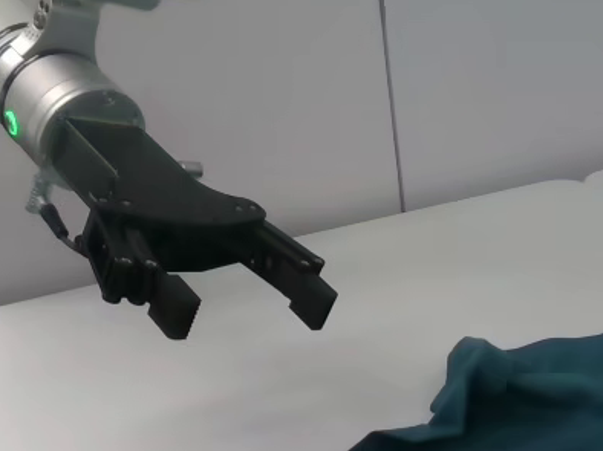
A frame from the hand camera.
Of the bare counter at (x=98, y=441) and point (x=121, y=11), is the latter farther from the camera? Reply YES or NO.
YES.

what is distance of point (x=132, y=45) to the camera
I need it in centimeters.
74.8

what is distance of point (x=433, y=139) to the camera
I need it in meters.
0.835

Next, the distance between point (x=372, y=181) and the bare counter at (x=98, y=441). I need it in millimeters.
364

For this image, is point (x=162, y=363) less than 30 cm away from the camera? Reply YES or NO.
NO.

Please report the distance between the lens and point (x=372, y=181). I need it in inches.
33.0

